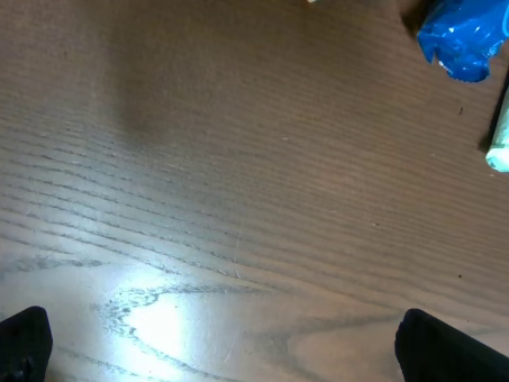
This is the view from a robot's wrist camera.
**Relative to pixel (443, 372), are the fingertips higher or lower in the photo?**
higher

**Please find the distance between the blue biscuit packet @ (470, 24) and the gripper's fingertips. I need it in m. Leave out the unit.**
0.20

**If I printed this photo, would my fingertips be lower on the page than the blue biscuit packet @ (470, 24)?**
yes

